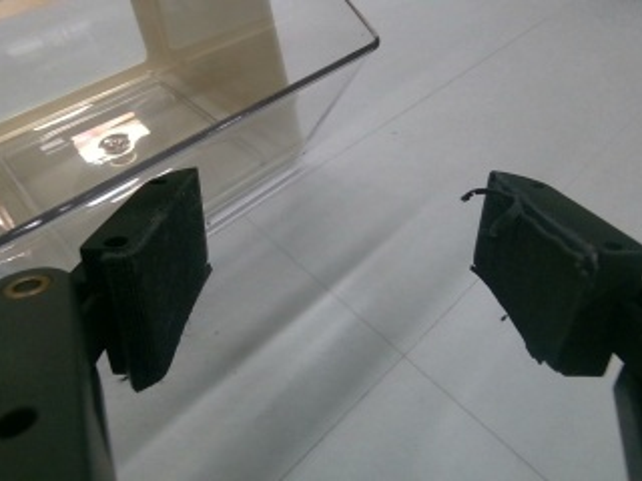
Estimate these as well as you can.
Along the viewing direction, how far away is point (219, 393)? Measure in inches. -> 5.6 inches
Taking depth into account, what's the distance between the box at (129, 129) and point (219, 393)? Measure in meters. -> 0.164 meters
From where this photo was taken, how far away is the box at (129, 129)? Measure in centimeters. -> 23.8 centimeters
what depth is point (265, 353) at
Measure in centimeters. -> 15.0 centimeters
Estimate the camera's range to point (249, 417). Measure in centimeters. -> 13.6 centimeters
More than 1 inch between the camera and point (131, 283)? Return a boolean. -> true
